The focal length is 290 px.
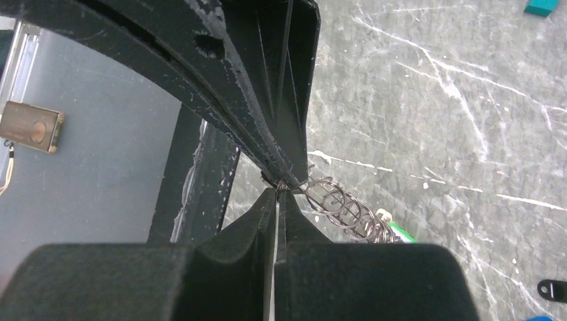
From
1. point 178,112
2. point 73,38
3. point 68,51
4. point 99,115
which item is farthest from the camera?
point 68,51

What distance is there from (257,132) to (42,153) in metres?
0.64

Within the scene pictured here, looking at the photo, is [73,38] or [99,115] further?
[99,115]

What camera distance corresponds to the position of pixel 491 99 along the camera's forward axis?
0.34 metres

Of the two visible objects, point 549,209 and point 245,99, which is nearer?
point 245,99

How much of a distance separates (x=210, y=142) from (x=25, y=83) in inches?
18.27

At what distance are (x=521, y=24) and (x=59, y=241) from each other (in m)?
0.78

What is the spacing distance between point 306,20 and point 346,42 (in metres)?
0.31

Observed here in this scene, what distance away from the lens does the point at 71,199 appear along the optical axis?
516 mm

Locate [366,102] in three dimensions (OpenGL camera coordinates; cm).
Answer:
(10.4, 7.5, -38.7)

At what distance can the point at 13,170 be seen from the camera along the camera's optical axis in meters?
0.57

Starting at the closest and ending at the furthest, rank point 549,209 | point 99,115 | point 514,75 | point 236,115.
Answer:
point 236,115, point 549,209, point 514,75, point 99,115

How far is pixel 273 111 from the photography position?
11.2 cm

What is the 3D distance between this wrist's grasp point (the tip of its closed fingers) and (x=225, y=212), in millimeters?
299

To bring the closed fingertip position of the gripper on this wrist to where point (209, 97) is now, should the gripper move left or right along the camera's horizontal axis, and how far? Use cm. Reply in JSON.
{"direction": "left", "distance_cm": 2.2}

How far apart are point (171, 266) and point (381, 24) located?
1.423 feet

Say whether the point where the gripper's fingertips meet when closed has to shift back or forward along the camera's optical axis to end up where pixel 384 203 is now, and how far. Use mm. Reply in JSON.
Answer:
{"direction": "forward", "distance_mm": 218}

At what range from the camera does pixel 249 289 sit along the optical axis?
60mm

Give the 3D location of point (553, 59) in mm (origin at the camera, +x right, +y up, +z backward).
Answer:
(306, 115, -332)

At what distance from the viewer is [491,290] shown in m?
0.33

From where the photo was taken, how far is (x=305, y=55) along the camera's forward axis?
0.12 m

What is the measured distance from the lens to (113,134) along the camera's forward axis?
0.50 metres

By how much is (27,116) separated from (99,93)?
0.552 ft

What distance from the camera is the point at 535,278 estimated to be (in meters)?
0.32

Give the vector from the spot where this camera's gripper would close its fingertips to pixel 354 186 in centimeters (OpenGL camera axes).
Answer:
(9.1, -1.8, -23.2)

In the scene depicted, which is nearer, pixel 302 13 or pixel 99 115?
pixel 302 13

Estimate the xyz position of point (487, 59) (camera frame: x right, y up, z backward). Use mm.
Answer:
(243, 122, -351)
